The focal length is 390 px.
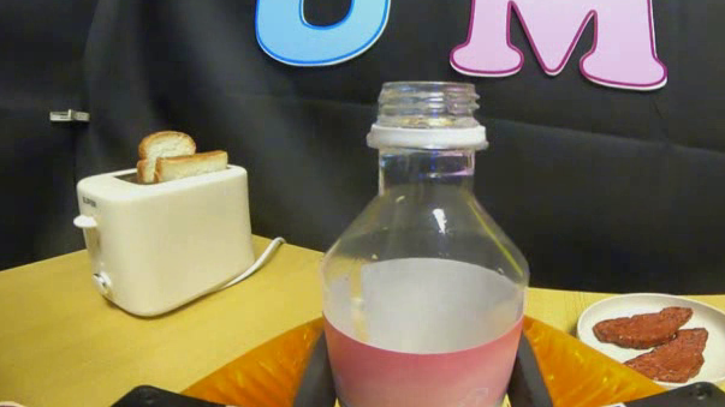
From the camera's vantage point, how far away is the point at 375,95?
0.61 meters

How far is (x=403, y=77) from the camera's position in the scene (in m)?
0.58

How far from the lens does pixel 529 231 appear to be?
0.56 metres

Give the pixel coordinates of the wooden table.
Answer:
(46, 341)

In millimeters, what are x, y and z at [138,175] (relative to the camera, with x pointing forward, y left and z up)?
(422, 272, 30)

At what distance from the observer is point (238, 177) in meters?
0.49

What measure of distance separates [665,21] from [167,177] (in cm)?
72.0

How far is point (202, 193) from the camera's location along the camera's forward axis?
0.43 m

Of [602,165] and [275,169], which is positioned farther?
[275,169]

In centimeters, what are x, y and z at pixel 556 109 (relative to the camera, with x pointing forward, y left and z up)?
(50.4, -27.7, 15.3)

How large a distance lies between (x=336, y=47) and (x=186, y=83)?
1.219 ft

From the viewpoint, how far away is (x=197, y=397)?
8.4 centimetres

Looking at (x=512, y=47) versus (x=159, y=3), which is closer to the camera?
(x=512, y=47)

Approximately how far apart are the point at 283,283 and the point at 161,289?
0.507ft

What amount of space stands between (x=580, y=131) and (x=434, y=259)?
0.52m

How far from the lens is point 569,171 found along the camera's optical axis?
0.52 meters

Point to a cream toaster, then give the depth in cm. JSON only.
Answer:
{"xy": [166, 238], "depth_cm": 39.4}

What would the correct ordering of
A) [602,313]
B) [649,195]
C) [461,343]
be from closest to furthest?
1. [461,343]
2. [602,313]
3. [649,195]

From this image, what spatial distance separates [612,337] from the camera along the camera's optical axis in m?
0.30
